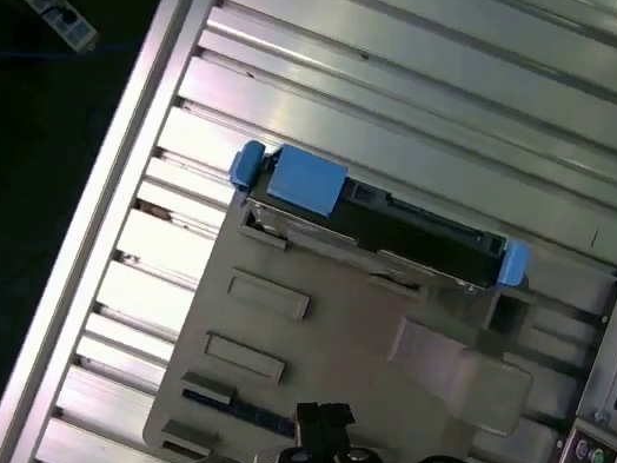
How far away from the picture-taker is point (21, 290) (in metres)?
1.122

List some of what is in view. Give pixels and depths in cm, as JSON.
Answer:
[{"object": "disk", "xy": [411, 239], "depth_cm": 18.2}, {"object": "fixture", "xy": [329, 335], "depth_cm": 32.2}]

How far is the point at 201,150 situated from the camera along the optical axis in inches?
13.21

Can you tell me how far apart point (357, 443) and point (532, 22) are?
0.328 m

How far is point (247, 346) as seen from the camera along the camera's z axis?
31.8 cm

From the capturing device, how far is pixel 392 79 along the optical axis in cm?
34.6

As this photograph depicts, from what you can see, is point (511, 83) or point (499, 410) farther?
point (511, 83)

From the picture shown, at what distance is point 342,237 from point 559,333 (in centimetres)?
23.6

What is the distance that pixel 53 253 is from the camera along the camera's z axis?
44.48 inches

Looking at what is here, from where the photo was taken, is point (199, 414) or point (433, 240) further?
point (199, 414)

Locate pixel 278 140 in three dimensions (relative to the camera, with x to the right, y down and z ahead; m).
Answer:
(-0.022, -0.066, 0.341)

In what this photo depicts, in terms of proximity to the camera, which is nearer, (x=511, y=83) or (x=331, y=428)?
(x=331, y=428)

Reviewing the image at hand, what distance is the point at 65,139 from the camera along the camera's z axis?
3.749 ft

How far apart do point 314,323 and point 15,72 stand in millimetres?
1194

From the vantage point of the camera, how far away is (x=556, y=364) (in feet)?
1.104

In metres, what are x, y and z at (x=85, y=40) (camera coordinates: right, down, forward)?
(-0.554, -0.473, 1.143)

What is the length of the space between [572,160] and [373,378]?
213 mm

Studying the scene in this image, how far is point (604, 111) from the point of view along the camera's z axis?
348mm
